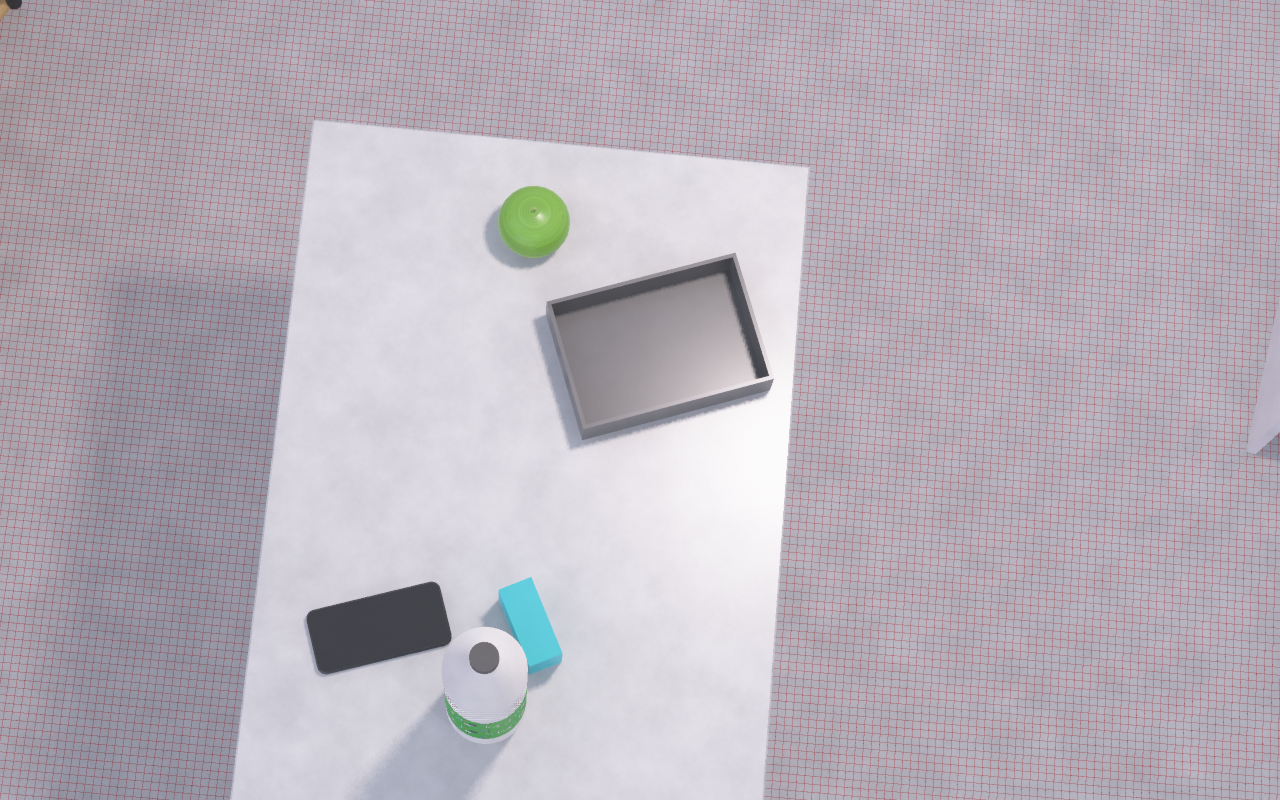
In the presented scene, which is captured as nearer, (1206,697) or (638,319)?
(638,319)

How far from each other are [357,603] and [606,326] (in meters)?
0.424

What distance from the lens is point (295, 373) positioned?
10.408ft

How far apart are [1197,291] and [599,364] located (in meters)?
1.133

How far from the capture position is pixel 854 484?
151.89 inches

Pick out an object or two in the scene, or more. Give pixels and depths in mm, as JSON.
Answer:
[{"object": "bottle", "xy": [485, 684], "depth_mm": 2817}, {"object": "block", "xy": [530, 624], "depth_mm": 3054}]

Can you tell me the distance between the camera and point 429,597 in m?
3.106

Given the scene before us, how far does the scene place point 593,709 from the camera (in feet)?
10.141

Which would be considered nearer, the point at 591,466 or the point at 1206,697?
the point at 591,466

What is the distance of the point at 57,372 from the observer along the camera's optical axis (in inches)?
151.41

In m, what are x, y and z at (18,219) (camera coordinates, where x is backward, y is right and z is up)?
(-3.899, -0.862, 0.250)

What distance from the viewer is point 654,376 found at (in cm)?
318.8

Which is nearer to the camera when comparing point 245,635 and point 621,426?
point 621,426

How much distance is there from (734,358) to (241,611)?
924mm

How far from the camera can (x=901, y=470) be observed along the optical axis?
386.6cm

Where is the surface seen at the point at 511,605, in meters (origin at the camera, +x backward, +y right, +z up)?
(-3.059, -0.140, -0.224)

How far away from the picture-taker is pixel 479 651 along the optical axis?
278.8 cm

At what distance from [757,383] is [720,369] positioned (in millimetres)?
66
